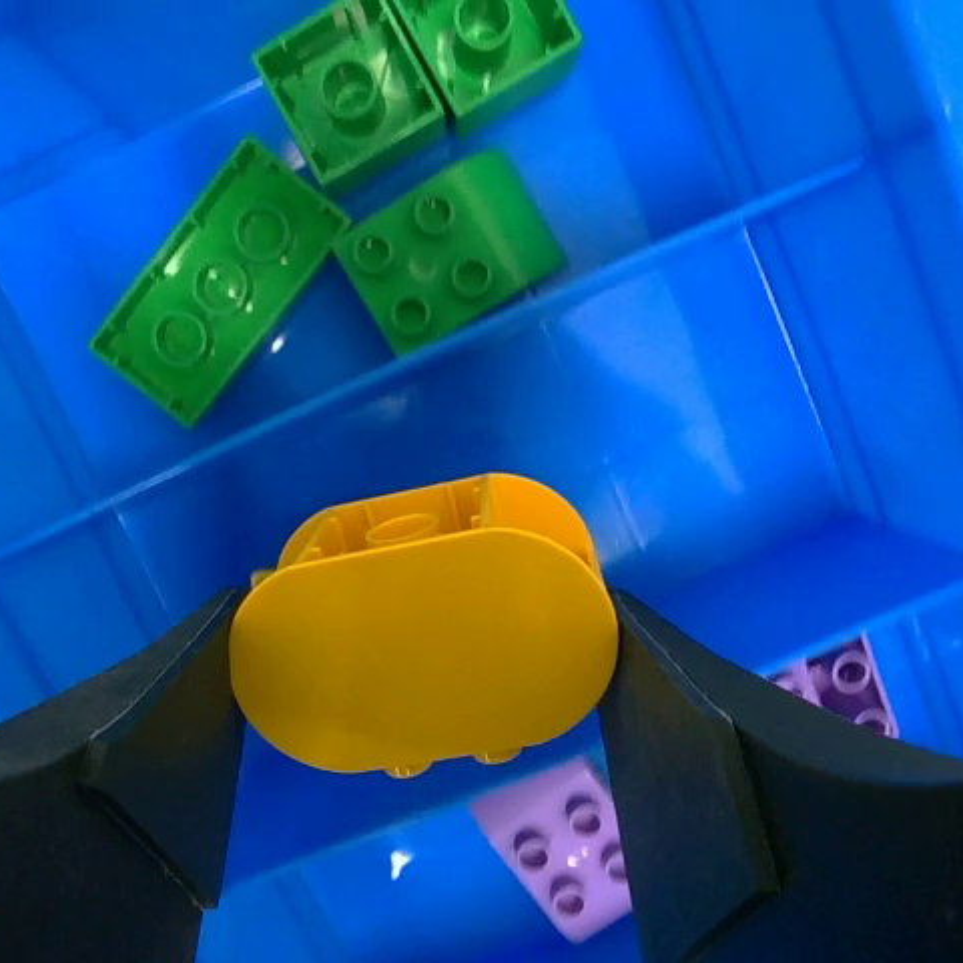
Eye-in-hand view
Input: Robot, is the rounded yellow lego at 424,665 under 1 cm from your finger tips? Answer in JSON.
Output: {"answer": false}
